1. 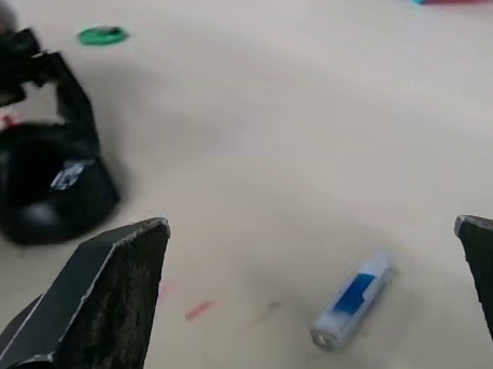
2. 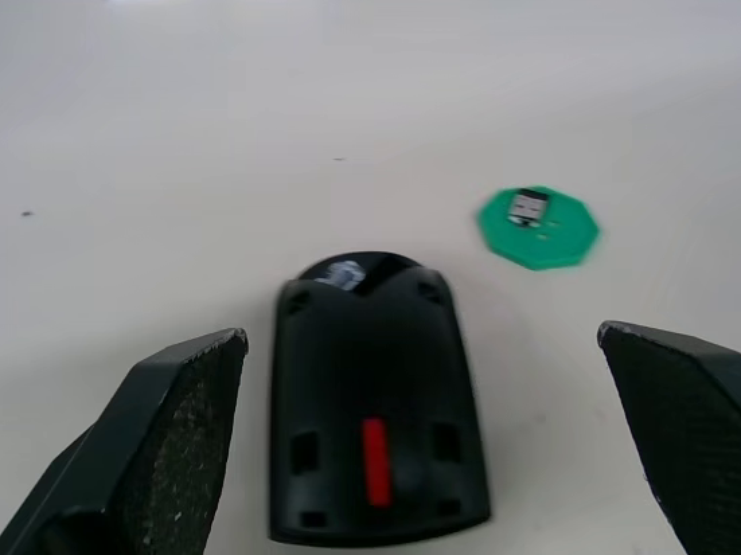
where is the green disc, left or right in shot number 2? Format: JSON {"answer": "right"}
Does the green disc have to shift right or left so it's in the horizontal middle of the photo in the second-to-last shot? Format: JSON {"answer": "right"}
